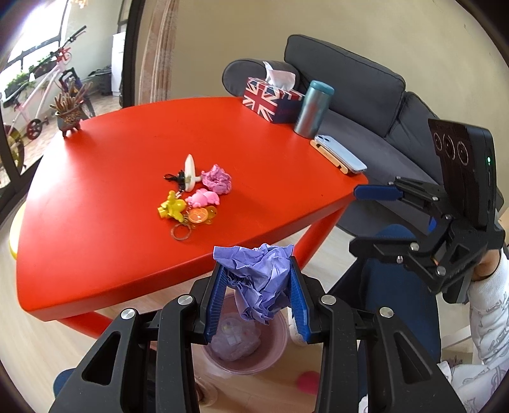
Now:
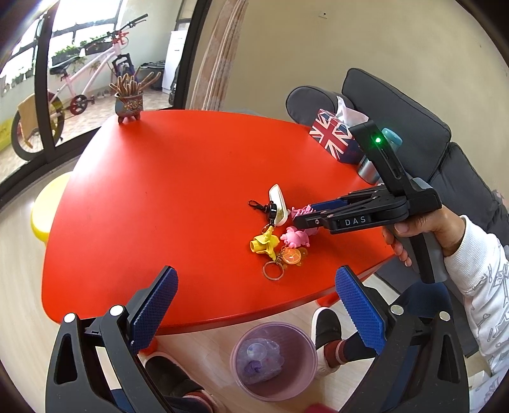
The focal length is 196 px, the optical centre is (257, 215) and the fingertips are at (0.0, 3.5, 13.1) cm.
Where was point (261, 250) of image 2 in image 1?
[166, 215]
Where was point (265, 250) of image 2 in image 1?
[169, 213]
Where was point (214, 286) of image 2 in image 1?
[128, 253]
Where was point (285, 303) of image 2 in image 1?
[193, 260]
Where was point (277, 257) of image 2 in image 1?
[184, 219]
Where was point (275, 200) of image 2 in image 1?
[187, 169]
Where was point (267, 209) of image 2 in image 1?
[178, 178]
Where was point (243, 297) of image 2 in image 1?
[152, 260]
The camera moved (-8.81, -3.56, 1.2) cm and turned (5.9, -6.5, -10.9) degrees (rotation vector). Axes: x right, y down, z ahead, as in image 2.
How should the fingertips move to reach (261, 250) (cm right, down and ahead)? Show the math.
Match in image 1: (166, 215)
Lens distortion: too large to triangulate
Depth by eye ≈ 21.8 cm
Right of the camera = (x - centre x) × depth / focal length = (261 - 257) × 21.8 / 196 = 0.4 cm
Down from the camera = (y - centre y) × depth / focal length = (250 - 215) × 21.8 / 196 = 3.9 cm
From the fingertips = (right, down, depth) - fingertips = (0.4, 3.9, 21.8) - (0.0, 3.5, 13.1) = (0.4, 0.4, 8.7) cm
Between the fingers? no
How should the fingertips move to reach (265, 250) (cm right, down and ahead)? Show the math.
Match in image 1: (169, 213)
Lens distortion: too large to triangulate
Depth by eye ≈ 21.4 cm
Right of the camera = (x - centre x) × depth / focal length = (265 - 257) × 21.4 / 196 = 0.9 cm
Down from the camera = (y - centre y) × depth / focal length = (250 - 215) × 21.4 / 196 = 3.8 cm
From the fingertips = (right, down, depth) - fingertips = (0.9, 3.8, 21.4) - (0.0, 3.5, 13.1) = (0.9, 0.3, 8.3) cm
Between the fingers? no
